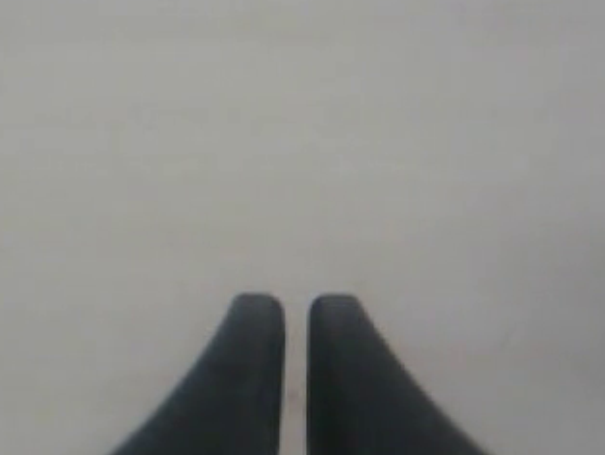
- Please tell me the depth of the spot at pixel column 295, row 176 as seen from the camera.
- Roughly 47.4 centimetres
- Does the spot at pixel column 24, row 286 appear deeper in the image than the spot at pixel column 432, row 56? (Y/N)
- N
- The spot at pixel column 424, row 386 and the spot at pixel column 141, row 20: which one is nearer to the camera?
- The spot at pixel column 424, row 386
